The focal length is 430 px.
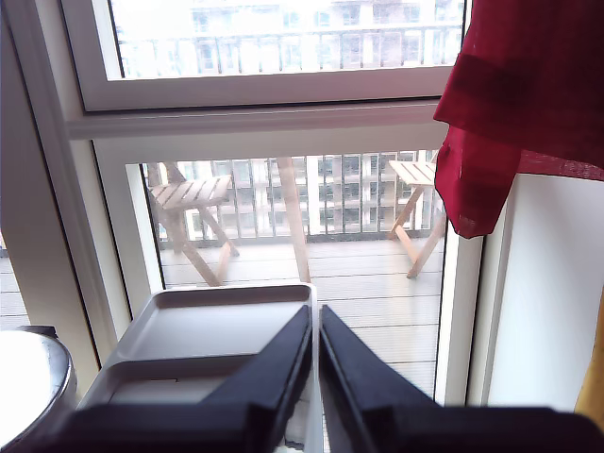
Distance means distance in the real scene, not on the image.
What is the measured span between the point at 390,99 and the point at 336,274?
0.354 metres

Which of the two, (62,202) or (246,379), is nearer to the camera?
(246,379)

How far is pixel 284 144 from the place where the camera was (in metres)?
0.726

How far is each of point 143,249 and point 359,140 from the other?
428mm

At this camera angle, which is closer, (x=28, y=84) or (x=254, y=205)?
(x=28, y=84)

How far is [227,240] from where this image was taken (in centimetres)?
83.1

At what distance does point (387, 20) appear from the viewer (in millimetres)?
670

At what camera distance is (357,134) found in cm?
72.2

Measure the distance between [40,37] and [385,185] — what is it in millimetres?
566

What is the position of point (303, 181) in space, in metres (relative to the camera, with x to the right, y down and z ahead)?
(-0.008, -0.082, 0.787)

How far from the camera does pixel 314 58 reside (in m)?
0.685

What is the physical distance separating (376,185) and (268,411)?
731mm

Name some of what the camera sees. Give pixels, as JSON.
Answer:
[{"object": "tabletop", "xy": [28, 373]}, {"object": "red cloth", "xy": [528, 105]}]

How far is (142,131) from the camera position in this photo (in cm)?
66.6

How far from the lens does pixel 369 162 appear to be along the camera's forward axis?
0.765m

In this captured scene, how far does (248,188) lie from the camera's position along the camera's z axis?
2.594 ft

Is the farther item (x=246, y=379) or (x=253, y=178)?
(x=253, y=178)

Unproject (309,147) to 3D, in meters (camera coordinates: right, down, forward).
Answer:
(0.002, -0.134, 0.730)
